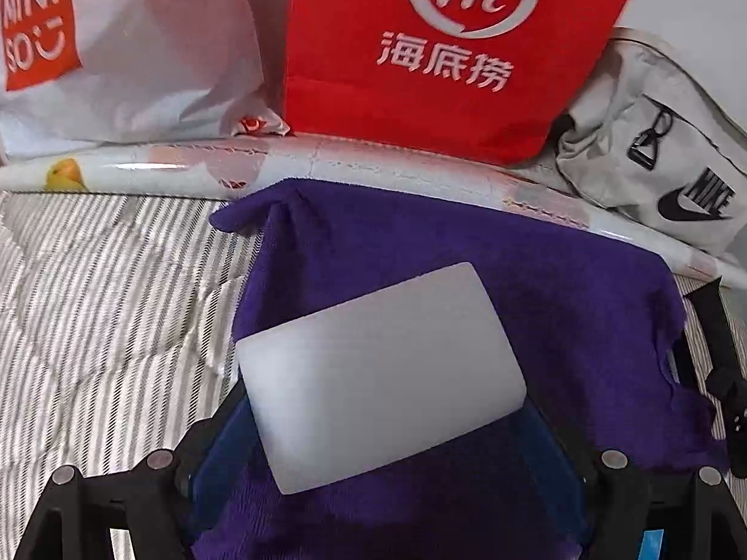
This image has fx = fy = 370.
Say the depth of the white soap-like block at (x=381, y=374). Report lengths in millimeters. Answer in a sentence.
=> In this image, the depth of the white soap-like block at (x=381, y=374) is roughly 103 millimeters.
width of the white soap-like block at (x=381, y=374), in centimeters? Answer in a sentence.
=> The breadth of the white soap-like block at (x=381, y=374) is about 5.0 centimeters.
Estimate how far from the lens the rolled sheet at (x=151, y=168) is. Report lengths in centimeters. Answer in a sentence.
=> From the viewpoint of this photo, the rolled sheet at (x=151, y=168) is 20.1 centimeters away.
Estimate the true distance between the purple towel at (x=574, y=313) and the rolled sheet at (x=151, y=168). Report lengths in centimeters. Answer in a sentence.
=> In the real scene, the purple towel at (x=574, y=313) and the rolled sheet at (x=151, y=168) are separated by 31.9 centimeters, point to point.
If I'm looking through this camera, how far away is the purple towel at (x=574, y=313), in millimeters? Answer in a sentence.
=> Measured from the camera, the purple towel at (x=574, y=313) is 255 millimeters away.
